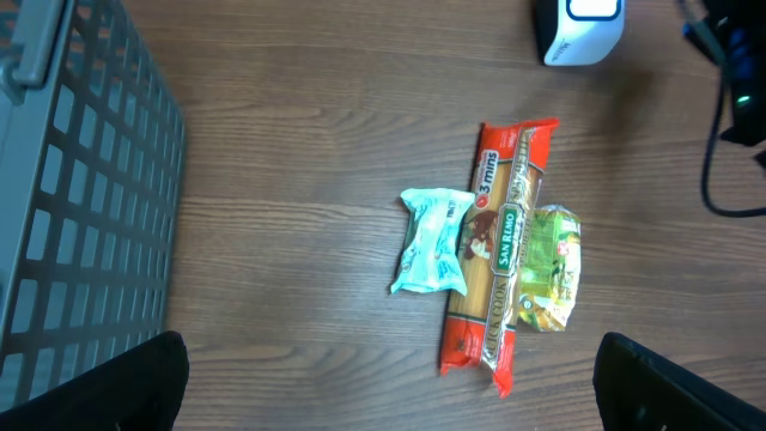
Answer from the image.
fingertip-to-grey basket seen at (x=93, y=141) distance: 265 millimeters
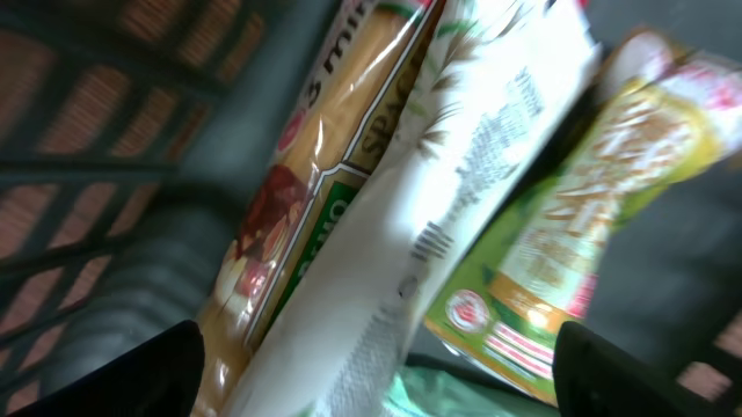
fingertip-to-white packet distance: 14 millimeters
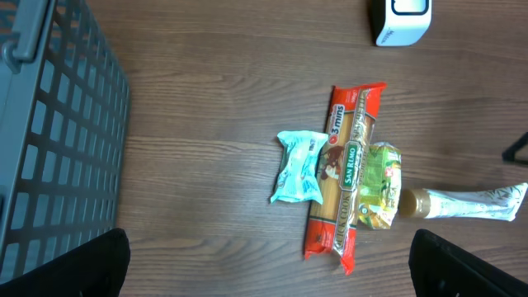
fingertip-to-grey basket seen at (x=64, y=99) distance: 265 millimeters
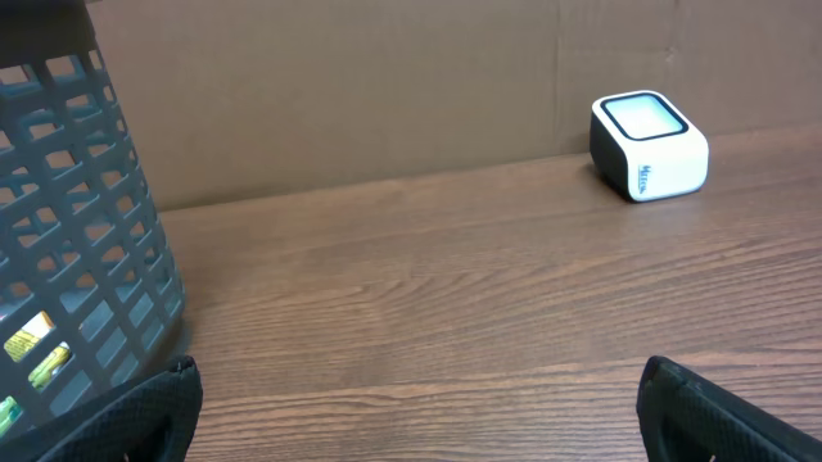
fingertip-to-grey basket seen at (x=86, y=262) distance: 252 millimeters
